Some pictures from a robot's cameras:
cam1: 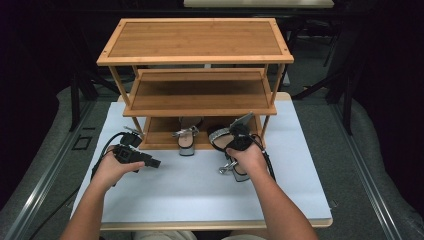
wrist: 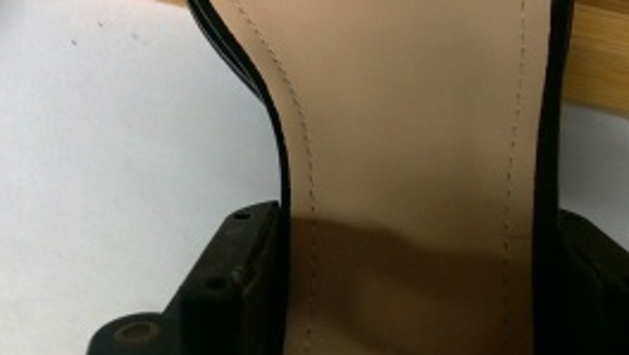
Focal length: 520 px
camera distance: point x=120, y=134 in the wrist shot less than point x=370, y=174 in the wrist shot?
No.

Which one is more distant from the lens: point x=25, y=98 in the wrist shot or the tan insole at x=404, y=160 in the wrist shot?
point x=25, y=98 in the wrist shot

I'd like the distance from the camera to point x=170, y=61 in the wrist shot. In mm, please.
148

